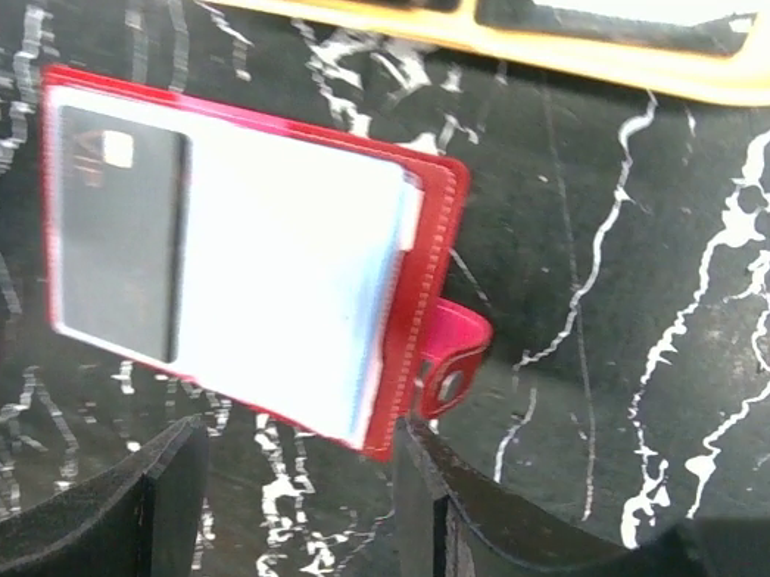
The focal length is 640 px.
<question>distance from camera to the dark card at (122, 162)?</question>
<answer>I'd estimate 22.1 centimetres.</answer>
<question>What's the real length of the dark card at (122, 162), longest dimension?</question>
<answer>Maybe 8.4 centimetres.</answer>
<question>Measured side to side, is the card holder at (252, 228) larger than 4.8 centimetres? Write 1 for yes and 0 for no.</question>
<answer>1</answer>
